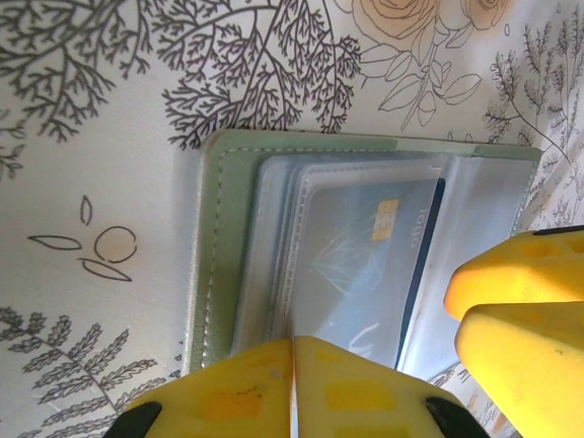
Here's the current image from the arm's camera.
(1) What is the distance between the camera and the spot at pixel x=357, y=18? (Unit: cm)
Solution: 8.8 cm.
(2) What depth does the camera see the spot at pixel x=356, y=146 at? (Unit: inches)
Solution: 4.0 in.
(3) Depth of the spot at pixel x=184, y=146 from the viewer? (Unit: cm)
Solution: 7.2 cm.
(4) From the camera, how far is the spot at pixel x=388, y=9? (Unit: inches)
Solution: 3.7 in.
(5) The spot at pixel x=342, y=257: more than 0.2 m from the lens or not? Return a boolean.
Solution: False
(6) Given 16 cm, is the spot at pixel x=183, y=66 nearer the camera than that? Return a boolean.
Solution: True
